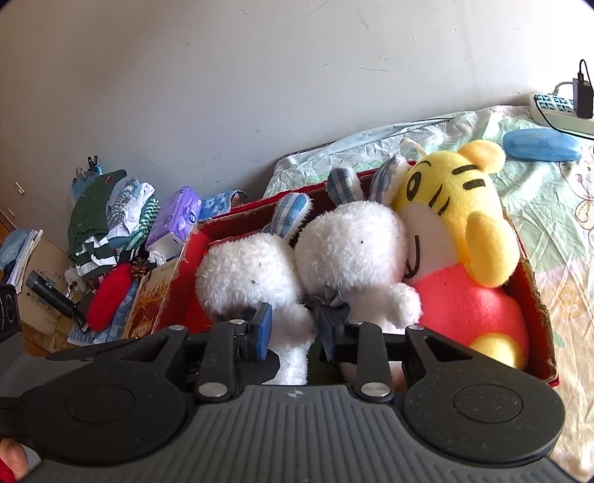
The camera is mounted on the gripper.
the depth at the yellow tiger plush at (464, 223), in cm? Answer in JSON.

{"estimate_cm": 13.7}

Can you tell how far point (121, 229) is from the camera, in cm? Answer in JSON.

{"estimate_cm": 57.1}

Compare point (444, 123) with point (353, 125): which one is closer to the camera? Answer in JSON.

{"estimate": "point (444, 123)"}

